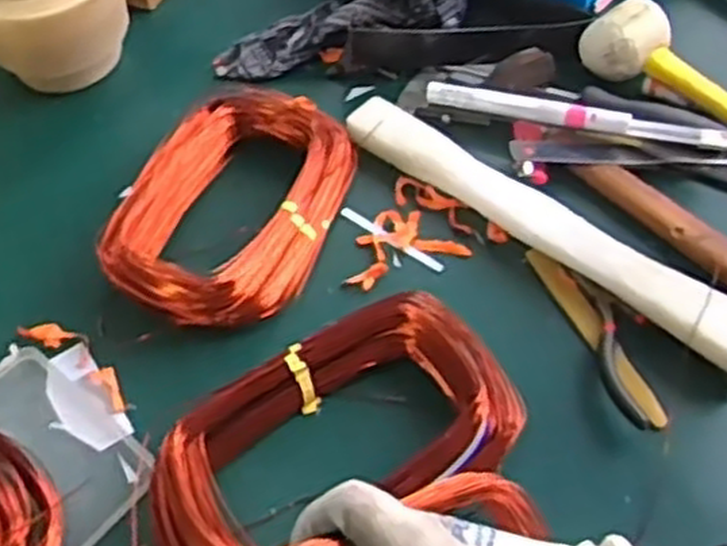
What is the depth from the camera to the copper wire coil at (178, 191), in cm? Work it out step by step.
Opposite edges: (305, 97), (171, 321)
Real span across the line of sight: about 16.8 cm
Apparent span = sqrt((305 - 171)^2 + (321 - 97)^2) = 261 px
Focal length: about 880 px
Depth = focal length * real span / apparent span = 880 * 16.8 / 261 = 56.6 cm
